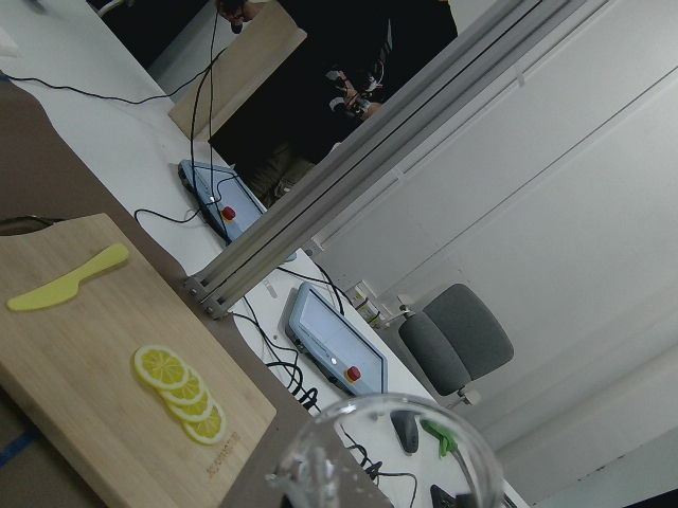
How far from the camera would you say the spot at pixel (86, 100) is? About 0.993 meters
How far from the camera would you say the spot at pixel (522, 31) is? About 0.514 meters
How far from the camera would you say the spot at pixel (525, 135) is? About 2.318 meters
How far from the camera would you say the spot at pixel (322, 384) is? About 0.980 meters
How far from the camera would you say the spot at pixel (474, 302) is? About 2.322 meters
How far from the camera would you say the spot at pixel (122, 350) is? About 0.484 meters
